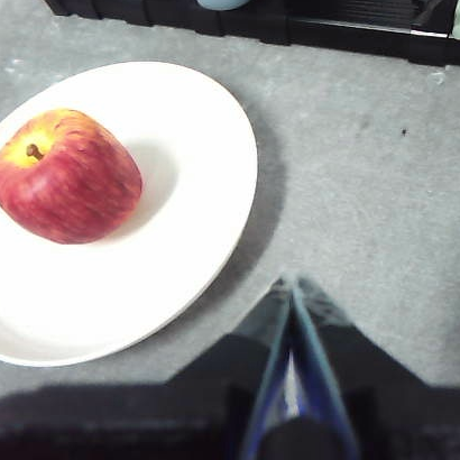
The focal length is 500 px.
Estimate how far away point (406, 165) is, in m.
0.297
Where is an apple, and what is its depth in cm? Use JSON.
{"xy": [63, 178], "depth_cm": 25.6}
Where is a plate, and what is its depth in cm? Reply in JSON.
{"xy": [35, 302], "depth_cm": 29.1}
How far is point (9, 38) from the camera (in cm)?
43.7
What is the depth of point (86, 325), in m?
0.276
